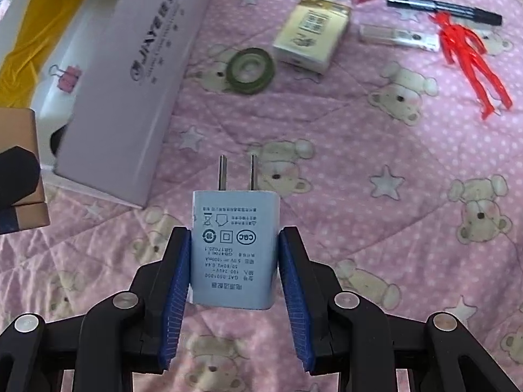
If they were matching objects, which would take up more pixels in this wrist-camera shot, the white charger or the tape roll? the white charger
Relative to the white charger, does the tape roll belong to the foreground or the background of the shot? the background
